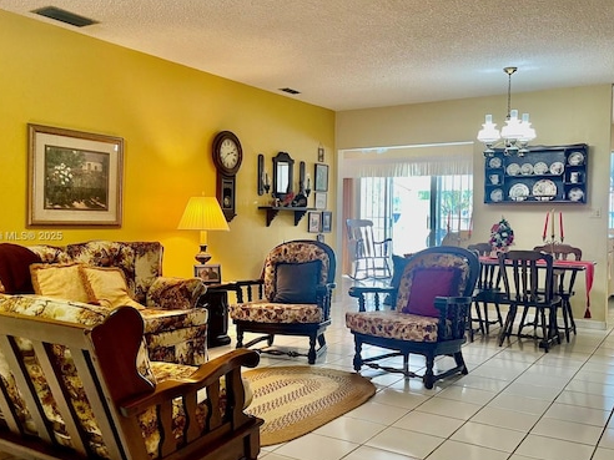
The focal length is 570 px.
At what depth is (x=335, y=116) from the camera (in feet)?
26.3

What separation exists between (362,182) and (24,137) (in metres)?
7.11

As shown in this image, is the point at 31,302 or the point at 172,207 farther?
the point at 172,207

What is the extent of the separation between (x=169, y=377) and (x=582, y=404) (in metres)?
2.71

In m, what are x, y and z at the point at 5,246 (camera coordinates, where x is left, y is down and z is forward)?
(1.98, 0.11, 3.72)

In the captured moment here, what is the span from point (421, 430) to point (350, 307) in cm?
452

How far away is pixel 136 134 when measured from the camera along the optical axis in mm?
5118

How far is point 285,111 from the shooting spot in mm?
7059

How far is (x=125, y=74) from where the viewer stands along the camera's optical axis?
16.4ft

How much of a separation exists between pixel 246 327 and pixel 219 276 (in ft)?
2.54

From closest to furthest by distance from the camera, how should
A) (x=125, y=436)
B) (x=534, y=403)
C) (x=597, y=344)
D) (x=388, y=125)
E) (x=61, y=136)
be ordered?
1. (x=125, y=436)
2. (x=534, y=403)
3. (x=61, y=136)
4. (x=597, y=344)
5. (x=388, y=125)

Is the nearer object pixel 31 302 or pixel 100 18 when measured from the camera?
pixel 31 302

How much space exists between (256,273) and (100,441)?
4.55 meters

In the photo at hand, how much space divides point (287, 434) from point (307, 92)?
15.1 ft

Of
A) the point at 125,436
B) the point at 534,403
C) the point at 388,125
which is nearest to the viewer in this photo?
the point at 125,436

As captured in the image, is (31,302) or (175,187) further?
(175,187)

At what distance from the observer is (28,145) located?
4271 millimetres

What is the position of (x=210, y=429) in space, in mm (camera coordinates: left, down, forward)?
(401, 826, 2348)

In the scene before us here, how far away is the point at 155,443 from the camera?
82.3 inches

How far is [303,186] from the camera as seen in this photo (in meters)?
7.35

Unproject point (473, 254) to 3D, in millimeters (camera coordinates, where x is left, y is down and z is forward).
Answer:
(-1264, 190, 4342)

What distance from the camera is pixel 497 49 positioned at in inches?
194

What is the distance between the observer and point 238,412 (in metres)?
2.49
